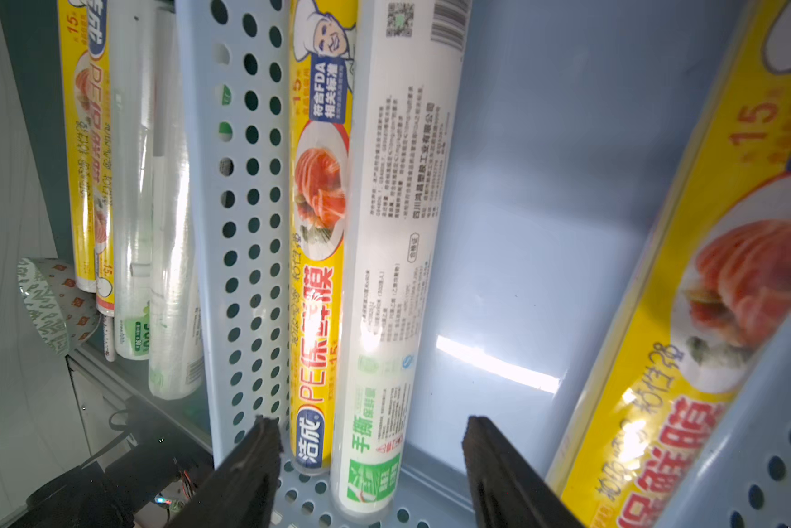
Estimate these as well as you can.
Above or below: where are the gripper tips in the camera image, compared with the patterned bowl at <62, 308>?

Below

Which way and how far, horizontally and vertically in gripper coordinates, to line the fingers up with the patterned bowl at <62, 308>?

0.335 m to the left / 0.102 m down

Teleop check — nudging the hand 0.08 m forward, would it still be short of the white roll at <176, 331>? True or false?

True

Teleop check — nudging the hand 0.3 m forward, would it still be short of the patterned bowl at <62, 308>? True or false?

False

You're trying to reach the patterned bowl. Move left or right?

left

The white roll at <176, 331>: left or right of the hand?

left

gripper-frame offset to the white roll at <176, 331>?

0.164 m to the left / 0.078 m down / 0.151 m forward

